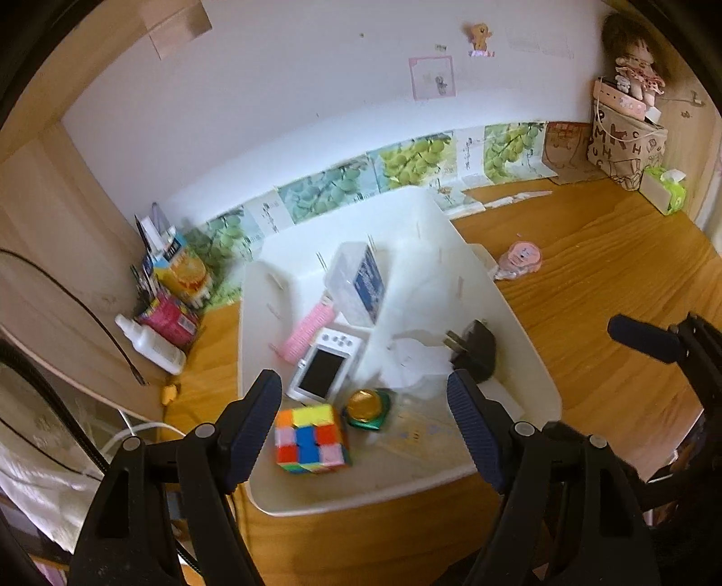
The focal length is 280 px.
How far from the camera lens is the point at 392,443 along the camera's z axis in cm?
23.1

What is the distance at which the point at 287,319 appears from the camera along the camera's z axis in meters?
0.34

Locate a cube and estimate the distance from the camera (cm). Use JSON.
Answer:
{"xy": [311, 440], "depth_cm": 20.7}

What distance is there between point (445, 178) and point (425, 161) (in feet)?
0.18

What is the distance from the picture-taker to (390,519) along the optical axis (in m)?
0.19

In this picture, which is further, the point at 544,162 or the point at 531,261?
the point at 544,162

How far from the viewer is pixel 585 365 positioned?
216mm

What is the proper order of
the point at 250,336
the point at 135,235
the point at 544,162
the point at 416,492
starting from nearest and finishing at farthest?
the point at 416,492 → the point at 250,336 → the point at 135,235 → the point at 544,162

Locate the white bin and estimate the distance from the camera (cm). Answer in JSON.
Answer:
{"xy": [532, 361], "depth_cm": 17.9}

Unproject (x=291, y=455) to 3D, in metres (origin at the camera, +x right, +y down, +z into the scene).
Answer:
(-0.057, 0.126, 0.200)

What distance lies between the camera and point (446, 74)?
0.27 meters

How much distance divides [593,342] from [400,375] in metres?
0.23

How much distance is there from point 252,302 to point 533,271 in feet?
1.09

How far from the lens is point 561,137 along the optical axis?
1.219 feet

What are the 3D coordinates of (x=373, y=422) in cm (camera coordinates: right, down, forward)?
(1.2, 10.1, 22.1)

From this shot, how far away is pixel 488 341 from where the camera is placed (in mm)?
219

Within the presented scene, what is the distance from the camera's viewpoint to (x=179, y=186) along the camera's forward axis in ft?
1.01

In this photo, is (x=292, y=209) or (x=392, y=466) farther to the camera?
(x=292, y=209)

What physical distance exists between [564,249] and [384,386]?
0.31 m
